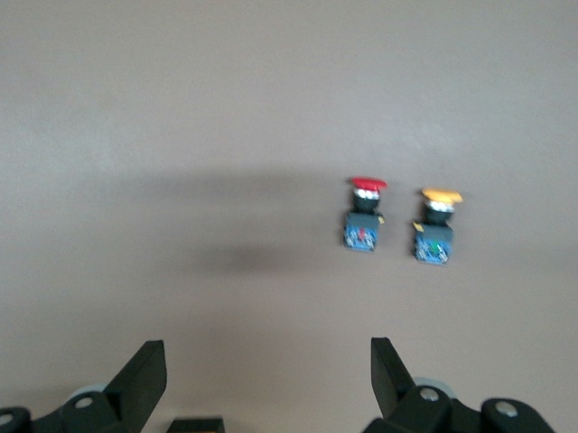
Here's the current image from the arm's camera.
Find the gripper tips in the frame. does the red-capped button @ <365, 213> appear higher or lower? higher
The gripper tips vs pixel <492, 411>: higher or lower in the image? higher
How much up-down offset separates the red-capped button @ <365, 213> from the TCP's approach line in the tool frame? up: 3.9 centimetres
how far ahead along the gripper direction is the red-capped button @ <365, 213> about 22.1 centimetres
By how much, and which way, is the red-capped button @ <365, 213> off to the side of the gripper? right: 9.3 centimetres
